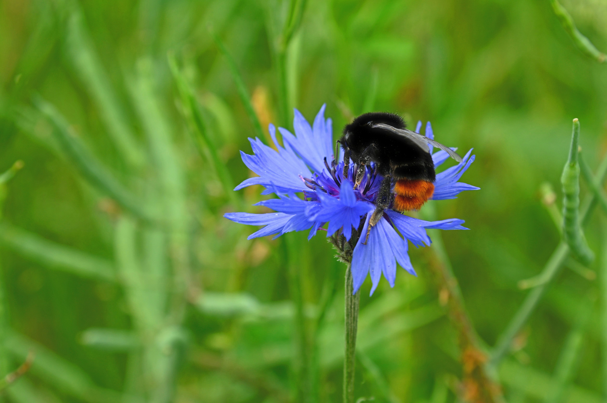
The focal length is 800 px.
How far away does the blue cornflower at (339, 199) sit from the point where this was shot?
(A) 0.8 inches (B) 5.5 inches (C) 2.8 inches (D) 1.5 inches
(B)
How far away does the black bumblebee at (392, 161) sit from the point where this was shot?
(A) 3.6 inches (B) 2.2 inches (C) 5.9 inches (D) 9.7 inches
(C)
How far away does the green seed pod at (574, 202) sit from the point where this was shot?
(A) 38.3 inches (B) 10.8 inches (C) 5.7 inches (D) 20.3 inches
(C)
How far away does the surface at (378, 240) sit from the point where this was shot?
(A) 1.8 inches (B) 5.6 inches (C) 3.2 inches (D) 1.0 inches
(B)
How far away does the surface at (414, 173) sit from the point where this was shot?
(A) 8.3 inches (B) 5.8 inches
(B)
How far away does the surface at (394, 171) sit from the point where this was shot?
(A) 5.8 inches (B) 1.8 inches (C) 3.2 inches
(A)
